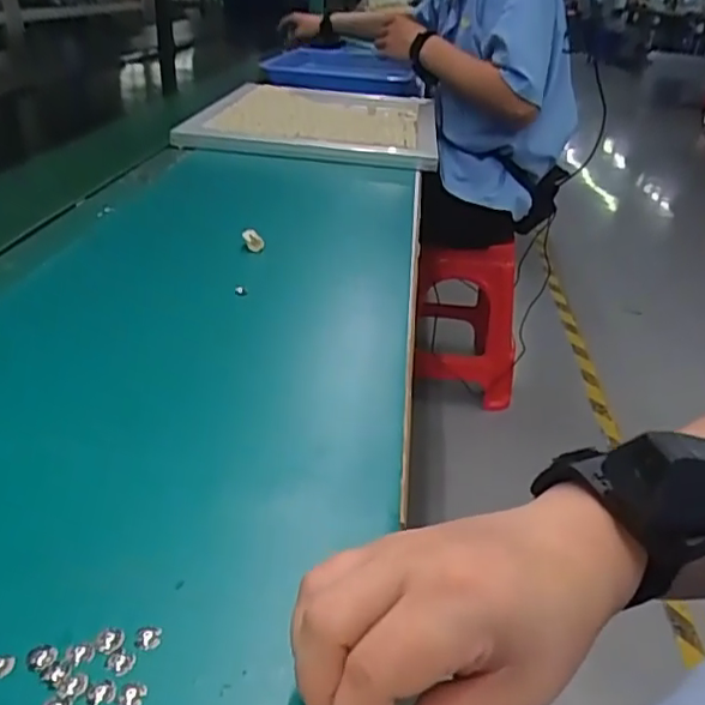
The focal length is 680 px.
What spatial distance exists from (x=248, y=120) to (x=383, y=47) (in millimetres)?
668

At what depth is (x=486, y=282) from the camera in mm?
1689

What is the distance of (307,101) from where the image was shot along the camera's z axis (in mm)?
1286

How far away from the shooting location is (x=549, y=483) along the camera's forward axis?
299mm

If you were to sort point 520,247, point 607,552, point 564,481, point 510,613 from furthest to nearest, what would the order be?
point 520,247 → point 564,481 → point 607,552 → point 510,613

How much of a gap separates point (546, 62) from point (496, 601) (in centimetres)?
128.1

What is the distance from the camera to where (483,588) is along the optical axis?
0.219 meters

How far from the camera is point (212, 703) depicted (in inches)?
9.59

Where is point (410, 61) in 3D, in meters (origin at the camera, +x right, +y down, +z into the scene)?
(0.124, -0.620, 1.459)

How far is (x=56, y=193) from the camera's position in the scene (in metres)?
1.036

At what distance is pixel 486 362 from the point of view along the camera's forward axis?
67.89 inches

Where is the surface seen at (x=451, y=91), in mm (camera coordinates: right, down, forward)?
(210, -553, 1452)

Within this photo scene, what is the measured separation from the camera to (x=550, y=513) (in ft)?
0.890

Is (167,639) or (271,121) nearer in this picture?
(167,639)

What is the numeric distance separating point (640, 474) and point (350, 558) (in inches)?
4.24

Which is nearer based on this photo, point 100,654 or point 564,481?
point 100,654

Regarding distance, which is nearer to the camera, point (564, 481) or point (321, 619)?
point (321, 619)

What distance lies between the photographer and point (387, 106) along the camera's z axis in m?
1.305

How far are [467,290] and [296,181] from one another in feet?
3.434

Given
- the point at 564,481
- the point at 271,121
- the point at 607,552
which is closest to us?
the point at 607,552

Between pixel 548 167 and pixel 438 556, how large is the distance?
4.507 feet

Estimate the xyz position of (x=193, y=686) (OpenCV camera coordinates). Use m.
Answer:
(-0.059, 0.123, 0.249)

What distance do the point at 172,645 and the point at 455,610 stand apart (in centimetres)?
12.0
